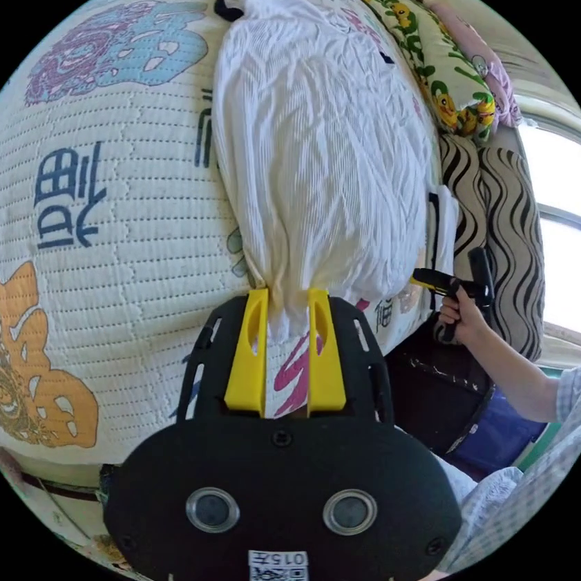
Say which is more distant from the camera: the point at (x=448, y=312) or the point at (x=158, y=294). -> The point at (x=448, y=312)
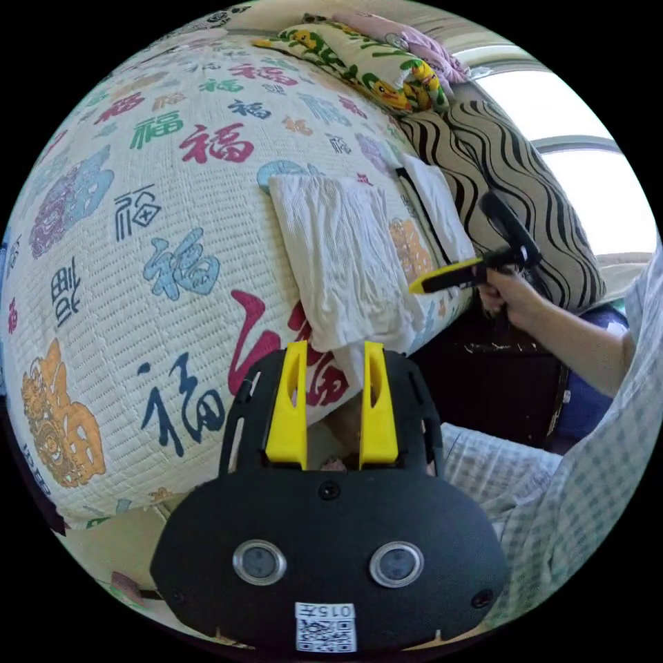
Say which is more distant from the camera: the point at (x=303, y=228) or the point at (x=354, y=236). -> The point at (x=354, y=236)
